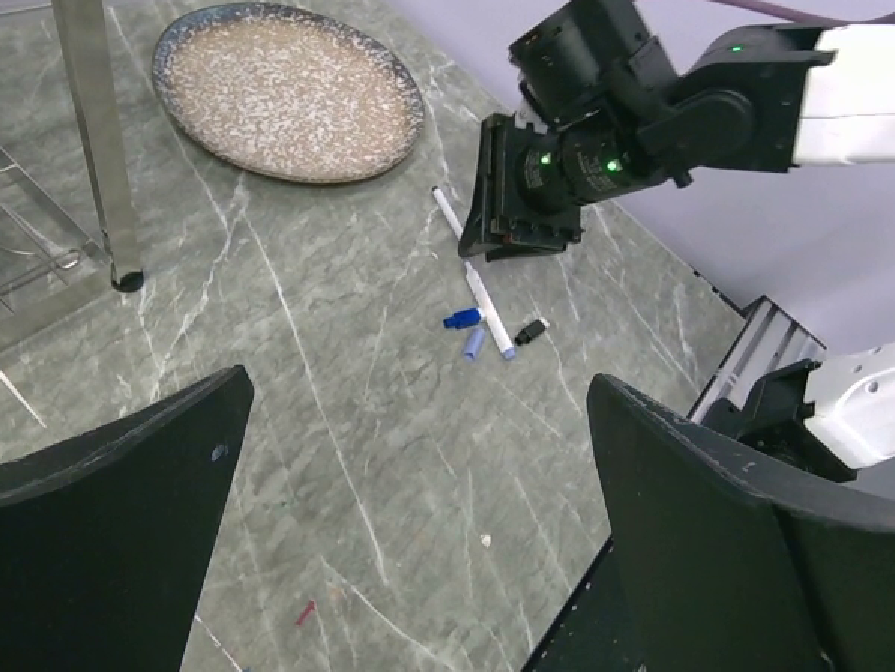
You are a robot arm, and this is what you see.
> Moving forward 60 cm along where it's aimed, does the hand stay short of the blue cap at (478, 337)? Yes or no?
No.
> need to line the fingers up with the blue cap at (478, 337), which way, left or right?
right
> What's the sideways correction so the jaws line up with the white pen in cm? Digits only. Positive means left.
-3.4
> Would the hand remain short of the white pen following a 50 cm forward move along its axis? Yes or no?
No.
